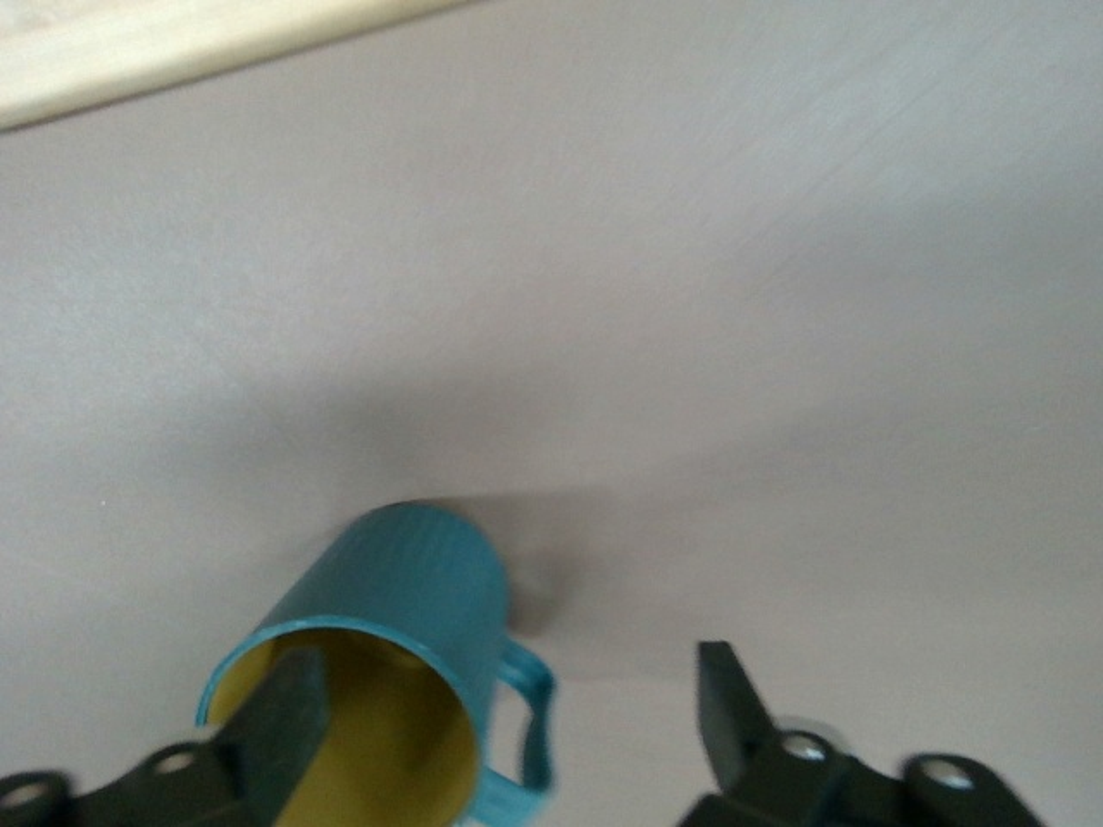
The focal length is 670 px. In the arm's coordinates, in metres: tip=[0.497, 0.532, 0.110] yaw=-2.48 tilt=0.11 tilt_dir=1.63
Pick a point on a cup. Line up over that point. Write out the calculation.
Cup: pixel (404, 602)
Spot straight below the gripper: (541, 515)
Gap right in the picture ≈ -0.035 m
Gap up in the picture ≈ -0.002 m
Picture right, in the arm's axes = (cos(yaw), sin(yaw)) = (cos(-2.48), sin(-2.48)) = (-0.789, -0.614)
Picture up, in the arm's axes = (-sin(yaw), cos(yaw)) = (0.614, -0.789)
Move = gap right * picture right + gap up * picture up = -0.035 * (-0.789, -0.614) + (-0.002) * (0.614, -0.789) = (0.026, 0.023) m
Goal = tip + move = (0.497, 0.532) + (0.026, 0.023) = (0.523, 0.555) m
Distance to move = sqrt(0.026^2 + 0.023^2) = 0.035 m
Already lined up (within 0.02 m)? 0.035 >= 0.02, so no
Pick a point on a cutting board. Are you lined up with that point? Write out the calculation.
Cutting board: pixel (71, 52)
Spot straight below the gripper: (541, 515)
Gap right in the picture ≈ -0.160 m
Gap up in the picture ≈ 0.170 m
Picture right, in the arm's axes = (cos(yaw), sin(yaw)) = (cos(-2.48), sin(-2.48)) = (-0.789, -0.614)
Picture up, in the arm's axes = (-sin(yaw), cos(yaw)) = (0.614, -0.789)
Move = gap right * picture right + gap up * picture up = -0.160 * (-0.789, -0.614) + 0.170 * (0.614, -0.789) = (0.231, -0.036) m
Goal = tip + move = (0.497, 0.532) + (0.231, -0.036) = (0.728, 0.496) m
Distance to move = sqrt(0.231^2 + (-0.036)^2) = 0.234 m
Lined up (within 0.02 m)? 0.234 >= 0.02, so no
